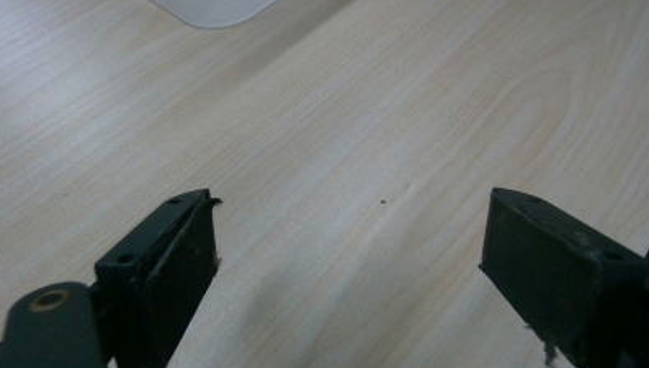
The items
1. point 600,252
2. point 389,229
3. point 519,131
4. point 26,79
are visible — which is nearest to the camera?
point 600,252

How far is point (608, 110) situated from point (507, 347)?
0.123 m

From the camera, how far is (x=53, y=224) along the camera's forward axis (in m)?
0.139

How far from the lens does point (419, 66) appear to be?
179mm

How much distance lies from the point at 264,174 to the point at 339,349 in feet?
0.242

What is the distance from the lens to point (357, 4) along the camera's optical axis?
0.204m

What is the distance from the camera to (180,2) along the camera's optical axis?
0.207 meters

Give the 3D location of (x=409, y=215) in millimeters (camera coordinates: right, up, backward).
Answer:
(33, -12, -140)

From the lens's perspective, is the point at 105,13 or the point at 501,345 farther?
the point at 105,13

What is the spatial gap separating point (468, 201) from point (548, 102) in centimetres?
7.1

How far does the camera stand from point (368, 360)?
11.5 cm

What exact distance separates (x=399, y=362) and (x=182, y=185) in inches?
4.19

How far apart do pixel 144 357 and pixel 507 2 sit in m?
0.238

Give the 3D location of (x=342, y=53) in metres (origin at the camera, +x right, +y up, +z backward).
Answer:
(0.009, 0.068, -0.185)

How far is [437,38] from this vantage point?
18.9cm

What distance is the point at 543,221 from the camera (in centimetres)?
7.7

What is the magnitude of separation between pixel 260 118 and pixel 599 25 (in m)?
0.189

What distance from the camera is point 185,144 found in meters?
0.158

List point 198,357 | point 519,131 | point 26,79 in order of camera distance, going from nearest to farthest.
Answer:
point 198,357 → point 519,131 → point 26,79

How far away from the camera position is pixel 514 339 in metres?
0.118

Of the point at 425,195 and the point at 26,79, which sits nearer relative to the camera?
the point at 425,195

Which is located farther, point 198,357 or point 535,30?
point 535,30

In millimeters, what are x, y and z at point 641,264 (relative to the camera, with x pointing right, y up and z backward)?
(55, -14, -61)
